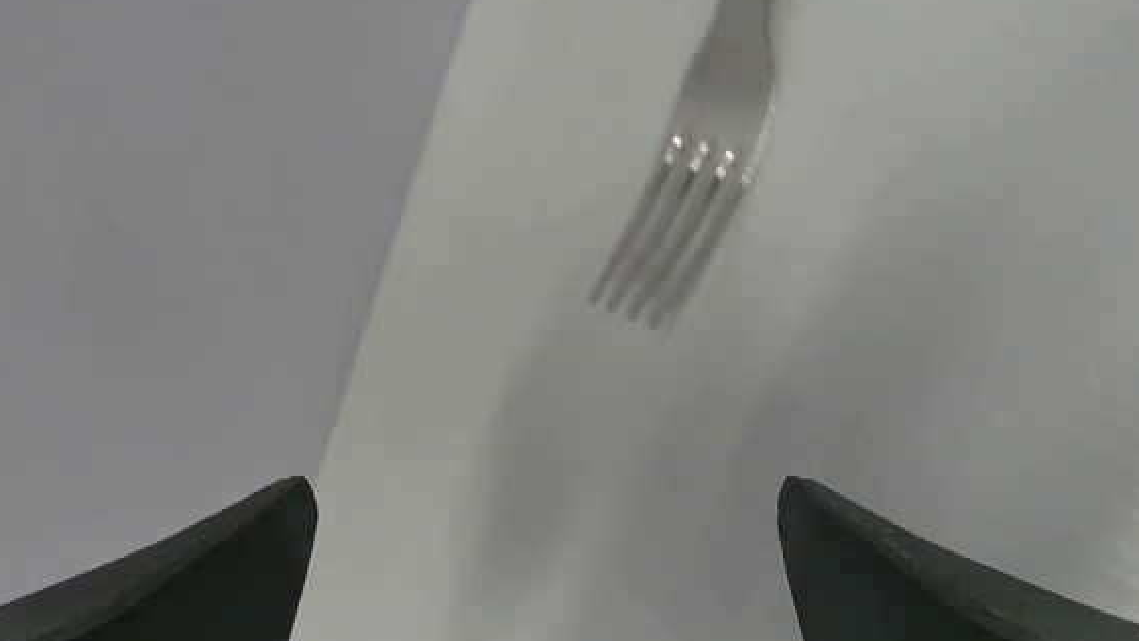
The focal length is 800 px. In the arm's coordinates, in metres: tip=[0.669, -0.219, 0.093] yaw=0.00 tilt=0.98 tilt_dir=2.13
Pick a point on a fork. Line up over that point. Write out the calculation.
Fork: pixel (686, 192)
Spot straight below the gripper: (716, 452)
Error right in the image ≈ -0.007 m
Error up in the image ≈ 0.065 m
Image right, in the arm's axes = (cos(yaw), sin(yaw)) = (cos(0.00), sin(0.00)) = (1.000, 0.000)
Image up, in the arm's axes = (-sin(yaw), cos(yaw)) = (0.000, 1.000)
Move = error right × image right + error up × image up = -0.007 × (1.000, 0.000) + 0.065 × (0.000, 1.000) = (-0.007, 0.065) m
Target = tip + move = (0.669, -0.219) + (-0.007, 0.065) = (0.662, -0.154) m
Distance to move = √((-0.007)² + 0.065²) = 0.065 m
Lined up to begin with (within 0.02 m)? 0.065 ≥ 0.02, so no
